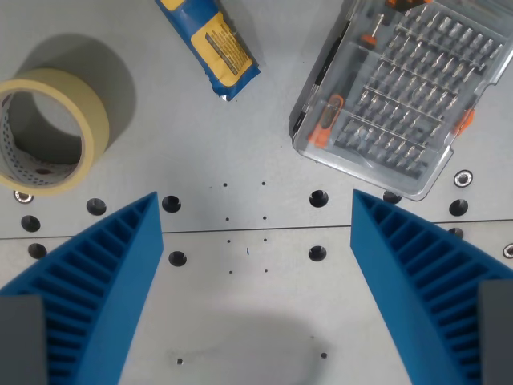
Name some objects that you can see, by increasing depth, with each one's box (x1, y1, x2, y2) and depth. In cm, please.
- blue yellow snack wrapper: [156, 0, 260, 101], 36.7 cm
- clear screwdriver bit case: [293, 0, 513, 201], 39.9 cm
- beige masking tape roll: [0, 69, 109, 196], 40.7 cm

